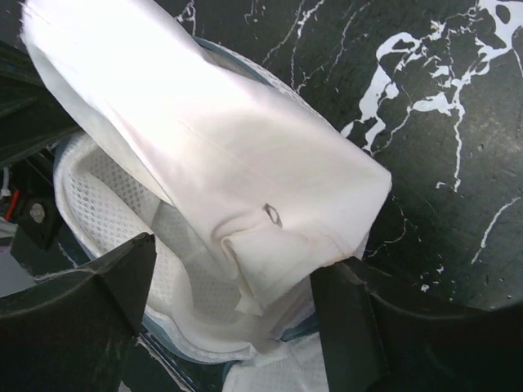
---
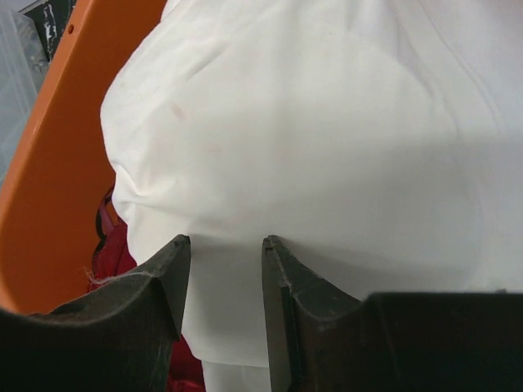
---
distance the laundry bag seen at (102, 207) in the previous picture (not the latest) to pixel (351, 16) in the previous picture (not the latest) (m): 0.180
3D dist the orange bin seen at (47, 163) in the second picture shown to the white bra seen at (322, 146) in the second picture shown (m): 0.200
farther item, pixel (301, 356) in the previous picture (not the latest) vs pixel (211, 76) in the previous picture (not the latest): pixel (301, 356) in the previous picture (not the latest)
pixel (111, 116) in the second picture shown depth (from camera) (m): 0.144
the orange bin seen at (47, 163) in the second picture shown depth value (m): 0.237
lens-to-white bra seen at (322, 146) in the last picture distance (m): 0.126
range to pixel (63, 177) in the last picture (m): 0.248
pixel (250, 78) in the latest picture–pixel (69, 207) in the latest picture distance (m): 0.201
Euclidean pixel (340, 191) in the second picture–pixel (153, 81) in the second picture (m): 0.082
